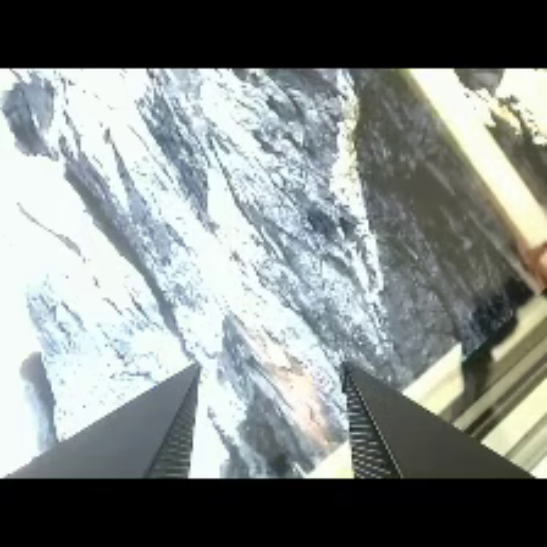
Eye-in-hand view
What's the length of the vector from pixel column 108, row 396 to pixel column 45, row 94? (in cm) Digits only. 24.5
Kindly provide the distance between pixel column 113, row 225 and pixel column 172, row 367. (in cm) Digits only. 12.1
Which one is more in the foreground, pixel column 40, row 379 or pixel column 418, row 304? pixel column 40, row 379
Tell me the distance between the camera and pixel column 108, row 396. (in cm) Digits only. 44.2
Straight-line distance, pixel column 418, row 304 to pixel column 194, row 211? (in cm) Digits only. 20.9
